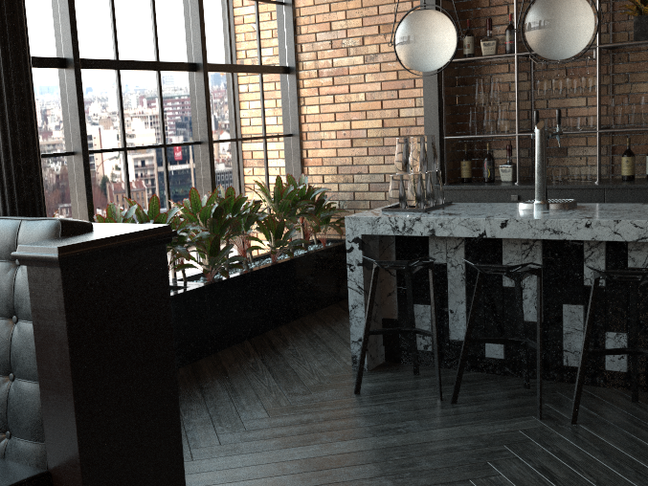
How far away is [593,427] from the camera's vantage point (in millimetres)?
3906

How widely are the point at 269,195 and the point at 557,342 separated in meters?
2.53

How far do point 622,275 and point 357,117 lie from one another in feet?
10.7

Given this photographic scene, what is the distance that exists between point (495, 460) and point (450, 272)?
1404 millimetres

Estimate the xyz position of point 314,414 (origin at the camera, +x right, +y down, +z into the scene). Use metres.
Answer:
(-0.05, 0.86, 4.21)

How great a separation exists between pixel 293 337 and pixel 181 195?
1283 mm

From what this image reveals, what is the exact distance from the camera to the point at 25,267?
249cm

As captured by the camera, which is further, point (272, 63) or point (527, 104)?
point (272, 63)

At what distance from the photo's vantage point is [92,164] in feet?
17.2

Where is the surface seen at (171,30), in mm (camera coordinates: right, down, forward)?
(-1053, -1473, 5843)

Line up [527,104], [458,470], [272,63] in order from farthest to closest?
[272,63] > [527,104] > [458,470]

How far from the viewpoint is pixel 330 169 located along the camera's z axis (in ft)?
23.2

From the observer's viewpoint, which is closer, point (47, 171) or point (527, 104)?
point (47, 171)

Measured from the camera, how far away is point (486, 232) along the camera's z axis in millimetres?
4406

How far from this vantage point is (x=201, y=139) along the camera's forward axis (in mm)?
6124

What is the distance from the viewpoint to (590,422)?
13.0 feet

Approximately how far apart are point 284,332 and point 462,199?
1701 millimetres

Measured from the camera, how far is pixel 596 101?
6.31 m

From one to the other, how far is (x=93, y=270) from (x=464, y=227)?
99.5 inches

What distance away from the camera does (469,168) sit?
6644 millimetres

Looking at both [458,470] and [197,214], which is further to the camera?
[197,214]

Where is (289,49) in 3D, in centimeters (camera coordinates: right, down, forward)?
(-29, -161, 706)

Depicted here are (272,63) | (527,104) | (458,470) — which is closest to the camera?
(458,470)
